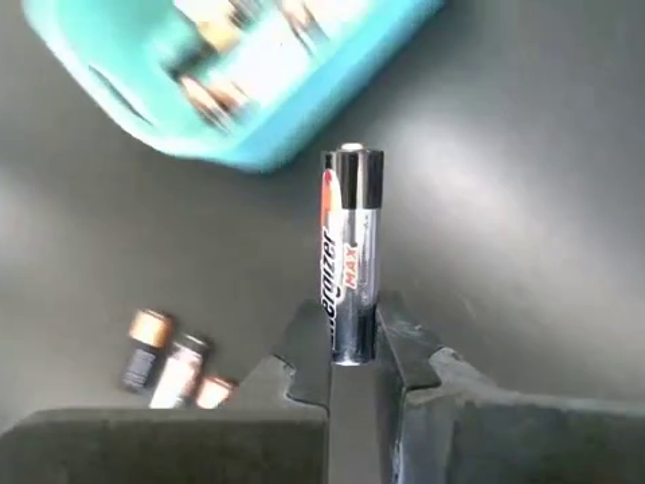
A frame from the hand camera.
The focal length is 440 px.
How distant is the spot at pixel (477, 155) from the silvery battery located at (347, 235), in inches? Answer in a sentence.

Measured in 3D, the distance from the silvery battery located at (347, 235) to the spot at pixel (477, 155) is 6 in.

Please estimate how far the spot at pixel (610, 46) lies from the spot at pixel (480, 67). Give it in inches. Answer in a sentence.

The direct distance between the spot at pixel (610, 46) and the spot at pixel (480, 67) works out to 2 in.

the spot at pixel (457, 373) or the silvery battery located at (347, 235) nearer to camera
Answer in a sentence.

Between the spot at pixel (457, 373) and the silvery battery located at (347, 235), the one closer to the camera is the spot at pixel (457, 373).

Depth of the spot at pixel (411, 363) from the viewer, in inches? Answer in a sentence.

The camera is separated from the spot at pixel (411, 363) by 3 in.

please estimate depth for the spot at pixel (542, 79)
Give it in inches. Answer in a sentence.

From the lens, the spot at pixel (542, 79) is about 9 in away.

